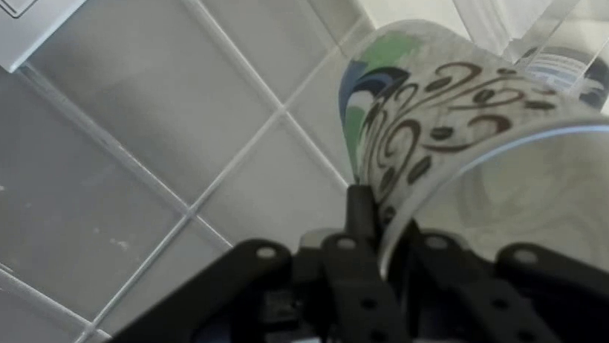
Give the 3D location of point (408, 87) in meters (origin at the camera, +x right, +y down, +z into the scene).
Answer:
(0.033, -0.027, 0.177)

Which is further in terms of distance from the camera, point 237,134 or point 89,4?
point 237,134

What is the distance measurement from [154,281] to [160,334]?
0.314 meters

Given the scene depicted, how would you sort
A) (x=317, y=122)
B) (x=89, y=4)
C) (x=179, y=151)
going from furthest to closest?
(x=317, y=122), (x=179, y=151), (x=89, y=4)

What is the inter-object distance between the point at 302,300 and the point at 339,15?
1.089 feet

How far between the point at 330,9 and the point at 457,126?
11.33 inches

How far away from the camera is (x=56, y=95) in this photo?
1.044 feet

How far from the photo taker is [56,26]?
301mm

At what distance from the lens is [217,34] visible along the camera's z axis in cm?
36.8

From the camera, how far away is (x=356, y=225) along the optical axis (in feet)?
0.475

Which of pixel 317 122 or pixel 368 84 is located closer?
pixel 368 84

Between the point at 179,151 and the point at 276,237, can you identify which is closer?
the point at 179,151

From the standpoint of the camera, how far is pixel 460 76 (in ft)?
0.552

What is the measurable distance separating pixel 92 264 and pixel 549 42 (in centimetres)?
39.3

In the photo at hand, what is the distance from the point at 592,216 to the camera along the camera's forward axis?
7.12 inches

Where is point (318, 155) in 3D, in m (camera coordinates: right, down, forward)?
(0.011, -0.013, 0.450)

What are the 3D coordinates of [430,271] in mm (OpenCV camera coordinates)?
(27, 21, 119)

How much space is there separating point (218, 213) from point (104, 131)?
10.9 centimetres

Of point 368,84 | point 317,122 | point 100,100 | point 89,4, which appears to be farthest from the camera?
point 317,122

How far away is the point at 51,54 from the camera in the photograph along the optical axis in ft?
1.015

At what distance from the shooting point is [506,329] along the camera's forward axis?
0.093 meters

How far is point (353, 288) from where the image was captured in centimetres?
10.5

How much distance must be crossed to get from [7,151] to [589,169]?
297 mm
